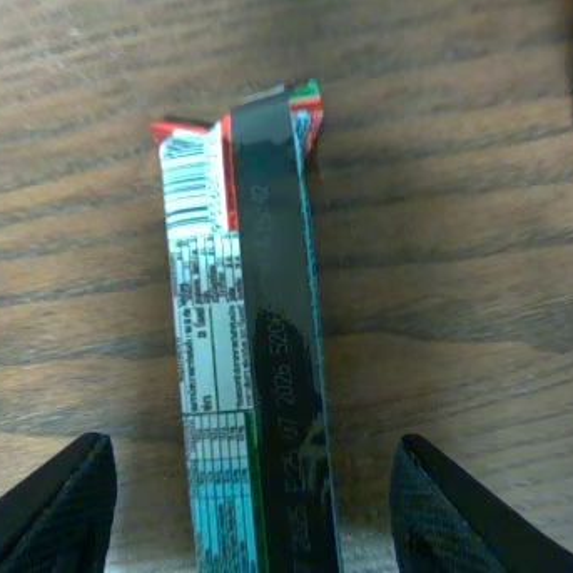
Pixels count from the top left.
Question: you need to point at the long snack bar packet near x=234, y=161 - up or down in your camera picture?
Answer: up

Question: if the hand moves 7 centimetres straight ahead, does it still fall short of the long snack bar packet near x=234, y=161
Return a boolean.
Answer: false

